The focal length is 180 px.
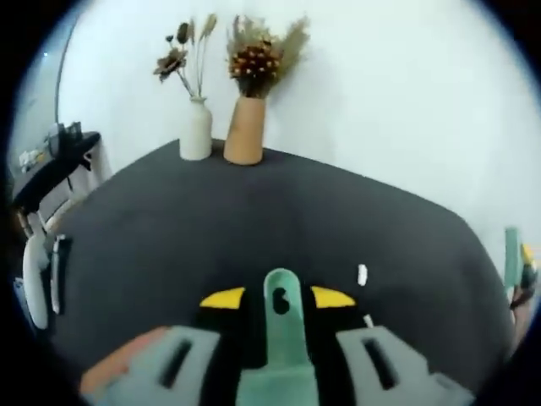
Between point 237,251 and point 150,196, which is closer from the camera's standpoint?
point 237,251

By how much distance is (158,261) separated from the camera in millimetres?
151

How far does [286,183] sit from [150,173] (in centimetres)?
27.4

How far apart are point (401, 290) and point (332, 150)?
0.397 m

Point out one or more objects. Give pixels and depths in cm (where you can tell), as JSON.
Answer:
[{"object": "white scrap", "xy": [362, 274], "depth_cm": 18.6}, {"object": "table", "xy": [254, 220], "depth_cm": 23.8}, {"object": "green handle", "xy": [280, 326]}]

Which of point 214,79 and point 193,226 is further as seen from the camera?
point 214,79

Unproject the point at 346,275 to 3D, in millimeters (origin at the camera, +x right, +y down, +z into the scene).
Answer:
(80, 83, 189)

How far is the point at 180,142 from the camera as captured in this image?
0.336 metres

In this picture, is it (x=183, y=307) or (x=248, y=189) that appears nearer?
(x=183, y=307)

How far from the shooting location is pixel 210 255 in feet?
0.581

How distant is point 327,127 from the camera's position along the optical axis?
433 mm

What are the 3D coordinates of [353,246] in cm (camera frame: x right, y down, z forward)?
(10.6, 5.9, 23.1)

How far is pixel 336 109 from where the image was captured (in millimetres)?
401

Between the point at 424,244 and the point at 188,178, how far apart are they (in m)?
0.479

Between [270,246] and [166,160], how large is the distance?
0.308 metres

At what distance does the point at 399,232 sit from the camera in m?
0.281

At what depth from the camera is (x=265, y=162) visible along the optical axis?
0.399 meters

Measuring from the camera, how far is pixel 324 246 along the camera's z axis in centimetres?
22.2
